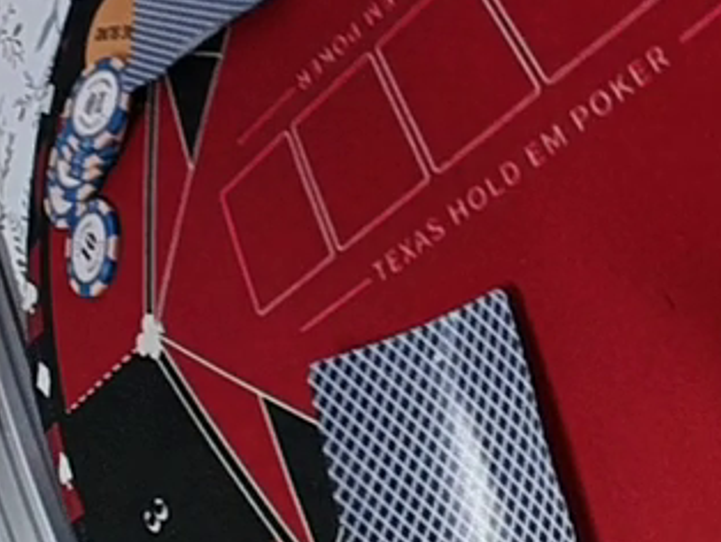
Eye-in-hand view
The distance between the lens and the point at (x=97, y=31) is 32.0 cm.
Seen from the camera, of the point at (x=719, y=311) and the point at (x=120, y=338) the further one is the point at (x=120, y=338).
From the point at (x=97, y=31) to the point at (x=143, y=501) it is 19.7 cm.
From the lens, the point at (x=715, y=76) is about 15.0 cm away.
